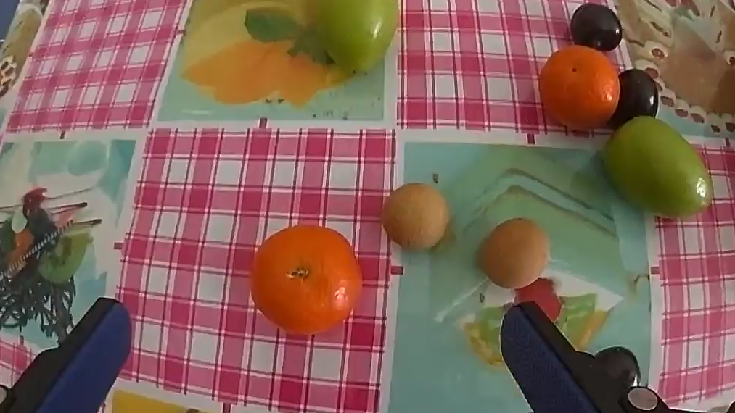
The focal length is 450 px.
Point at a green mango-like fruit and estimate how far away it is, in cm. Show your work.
Location: (355, 25)
Endpoints: (316, 9), (396, 25)
Size in pixels = √((396 − 316)² + (25 − 9)²) = 82 px
Actual size ≈ 3.6 cm
Depth = focal length × actual size ÷ size in pixels = 450 × 3.6 ÷ 82 = 19.8 cm
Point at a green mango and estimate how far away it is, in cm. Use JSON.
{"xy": [649, 162], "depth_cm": 13.8}
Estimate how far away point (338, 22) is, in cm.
18.7
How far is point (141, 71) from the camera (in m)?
0.233
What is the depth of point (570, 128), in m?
0.179
